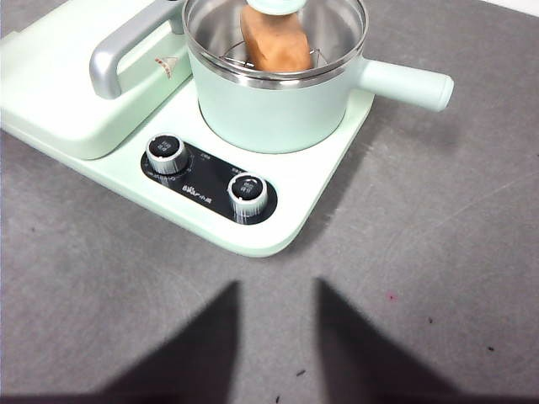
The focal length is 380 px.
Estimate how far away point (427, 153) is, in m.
0.44
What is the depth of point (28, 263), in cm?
35.2
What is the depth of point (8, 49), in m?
0.38
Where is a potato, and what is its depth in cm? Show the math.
Position in the image: (274, 44)
Endpoints: (244, 38), (306, 38)
Span in pixels = 306 - 244 = 62 px
True span ~ 5.7 cm
Depth = focal length * true span / span in pixels = 380 * 5.7 / 62 = 34.9 cm
